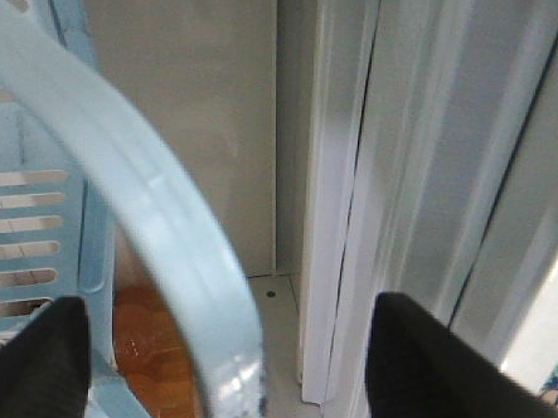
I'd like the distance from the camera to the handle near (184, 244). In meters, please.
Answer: 0.090 meters
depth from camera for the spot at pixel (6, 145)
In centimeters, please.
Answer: 32.6 centimeters
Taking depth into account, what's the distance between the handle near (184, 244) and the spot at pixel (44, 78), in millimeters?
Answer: 32 millimeters
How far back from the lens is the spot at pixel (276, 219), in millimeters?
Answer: 659 millimeters
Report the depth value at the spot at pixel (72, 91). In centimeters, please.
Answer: 8.9 centimeters
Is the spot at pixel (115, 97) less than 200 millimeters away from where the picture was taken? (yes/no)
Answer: yes
